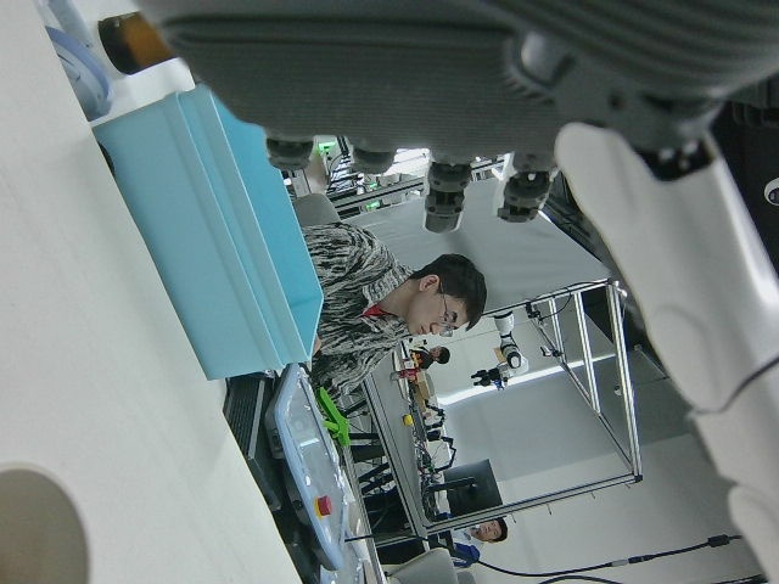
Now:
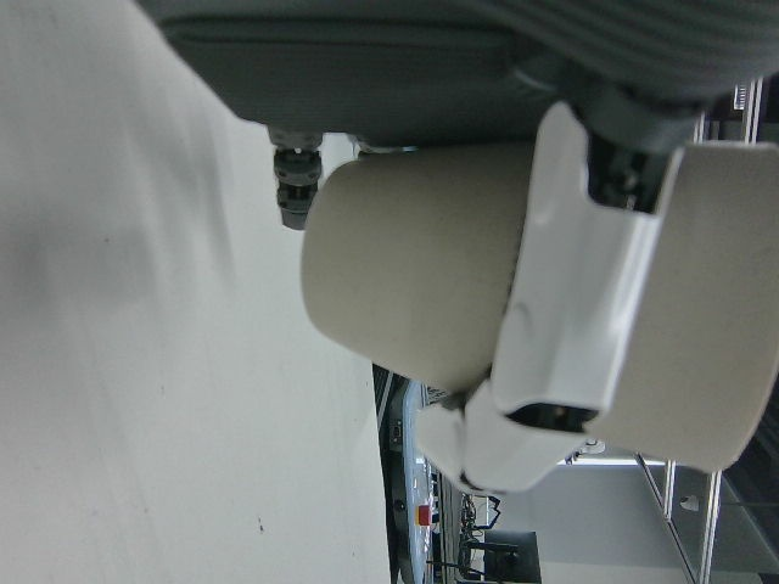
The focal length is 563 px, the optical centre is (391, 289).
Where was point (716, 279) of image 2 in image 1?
out of view
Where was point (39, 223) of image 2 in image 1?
out of view
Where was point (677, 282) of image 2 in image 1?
out of view
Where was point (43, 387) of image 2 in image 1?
out of view
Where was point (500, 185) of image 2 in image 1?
out of view
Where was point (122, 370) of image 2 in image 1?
out of view
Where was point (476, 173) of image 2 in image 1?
out of view
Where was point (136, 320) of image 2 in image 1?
out of view
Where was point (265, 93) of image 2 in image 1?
on the gripper
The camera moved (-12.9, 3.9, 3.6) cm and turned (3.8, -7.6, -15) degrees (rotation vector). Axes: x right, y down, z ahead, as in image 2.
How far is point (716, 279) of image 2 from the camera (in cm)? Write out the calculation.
In image 1: out of view, so can't triangulate
Depth ≈ 8.7 cm
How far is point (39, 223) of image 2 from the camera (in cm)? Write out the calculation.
In image 1: out of view, so can't triangulate
Depth ≈ 17.5 cm
